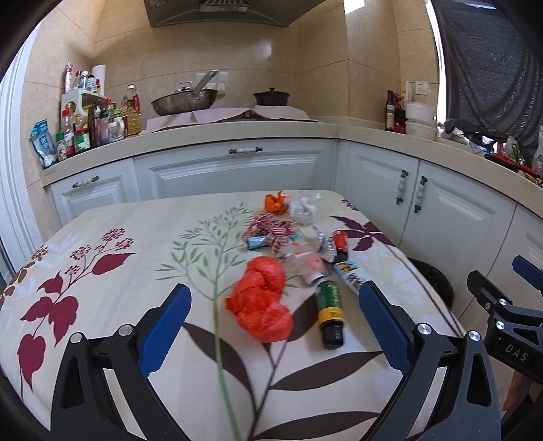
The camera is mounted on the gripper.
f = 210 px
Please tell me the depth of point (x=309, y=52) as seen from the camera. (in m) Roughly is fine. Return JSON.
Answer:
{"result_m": 0.93}
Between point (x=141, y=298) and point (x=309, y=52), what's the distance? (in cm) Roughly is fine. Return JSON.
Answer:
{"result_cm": 143}
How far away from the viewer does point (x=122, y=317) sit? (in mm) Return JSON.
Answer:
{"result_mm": 166}
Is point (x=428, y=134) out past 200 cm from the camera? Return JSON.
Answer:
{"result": false}
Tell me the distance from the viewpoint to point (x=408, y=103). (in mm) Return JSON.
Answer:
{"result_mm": 739}
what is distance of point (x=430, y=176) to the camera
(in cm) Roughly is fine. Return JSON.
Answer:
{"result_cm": 48}
